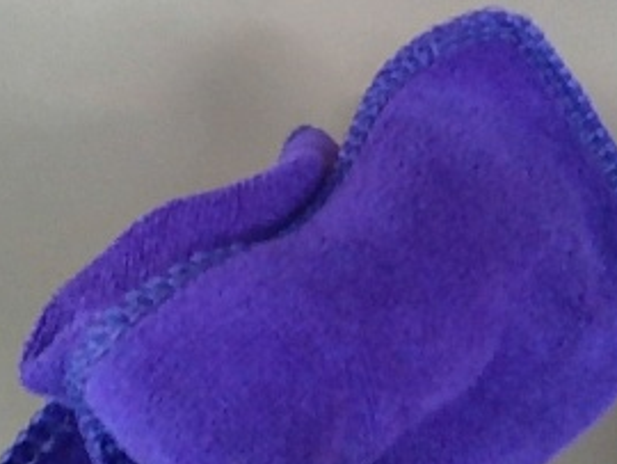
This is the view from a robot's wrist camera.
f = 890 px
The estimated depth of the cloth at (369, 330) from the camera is 15.3 centimeters.
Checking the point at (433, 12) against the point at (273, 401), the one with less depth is the point at (273, 401).
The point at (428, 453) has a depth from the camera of 16.4 centimeters.
